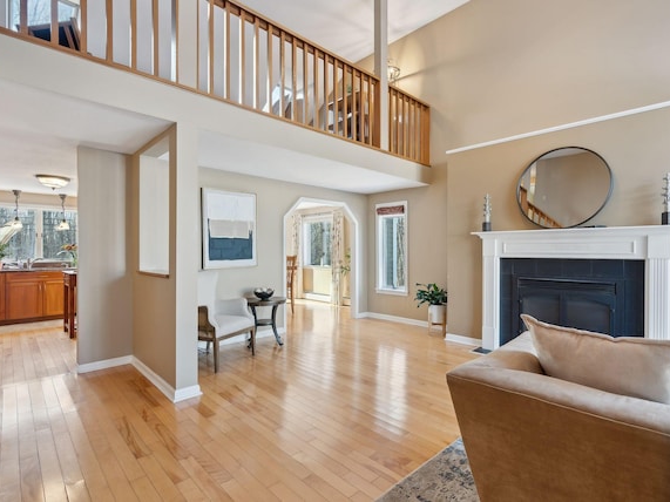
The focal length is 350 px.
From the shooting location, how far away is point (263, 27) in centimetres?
334

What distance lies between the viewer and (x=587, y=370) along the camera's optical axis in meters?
1.21

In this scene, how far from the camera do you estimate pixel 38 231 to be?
6.99m

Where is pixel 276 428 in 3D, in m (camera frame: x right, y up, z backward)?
(-0.40, -1.23, -2.41)

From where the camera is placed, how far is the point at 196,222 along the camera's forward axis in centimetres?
295

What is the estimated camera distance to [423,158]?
530cm

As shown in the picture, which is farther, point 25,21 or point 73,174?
point 73,174

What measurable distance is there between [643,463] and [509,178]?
380cm

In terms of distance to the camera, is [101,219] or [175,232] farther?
[101,219]

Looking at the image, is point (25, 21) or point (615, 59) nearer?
point (25, 21)

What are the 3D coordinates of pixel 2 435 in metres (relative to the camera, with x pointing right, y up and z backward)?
(-2.21, -1.23, -2.36)

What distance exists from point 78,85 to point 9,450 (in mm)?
2372

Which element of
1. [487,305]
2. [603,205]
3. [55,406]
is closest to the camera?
[55,406]

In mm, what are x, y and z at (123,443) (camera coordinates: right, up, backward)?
(-1341, -1230, -2241)

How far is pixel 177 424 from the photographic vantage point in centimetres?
249

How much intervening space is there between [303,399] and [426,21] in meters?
5.65

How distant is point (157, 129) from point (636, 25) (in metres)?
4.82

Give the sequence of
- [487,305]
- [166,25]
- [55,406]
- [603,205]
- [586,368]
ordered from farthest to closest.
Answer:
[166,25], [487,305], [603,205], [55,406], [586,368]

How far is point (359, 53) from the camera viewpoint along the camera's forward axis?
6.14 meters

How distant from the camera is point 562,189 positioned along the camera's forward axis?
12.3 ft

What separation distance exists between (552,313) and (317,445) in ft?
10.1

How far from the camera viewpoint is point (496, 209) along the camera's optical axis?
4.30 m

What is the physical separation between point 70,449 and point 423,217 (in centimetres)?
484
